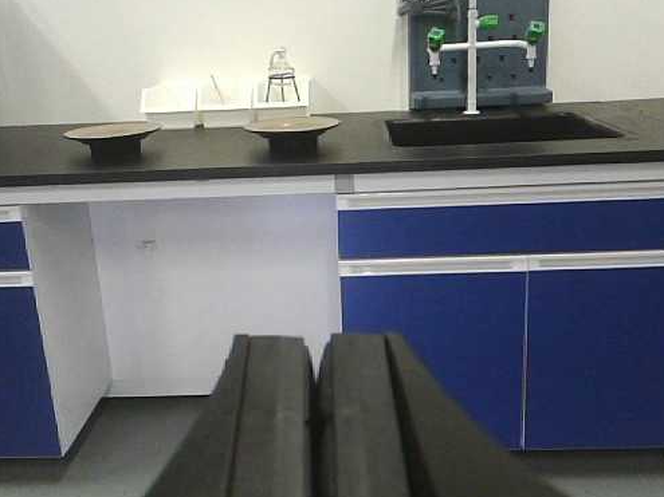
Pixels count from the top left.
Query: What's the depth to pixel 381,32 (m)?
Result: about 1.95 metres
Query: Guess how far pixel 397,139 is from the lens. Report lengths in m.
Result: about 1.83 metres
Query: If you stretched a string from pixel 187,122 straight to pixel 381,32, how long would it be (m)?
Result: about 0.64 metres
Query: Need depth of pixel 397,244 from the camera. Report lengths in m.
Result: about 1.40 metres
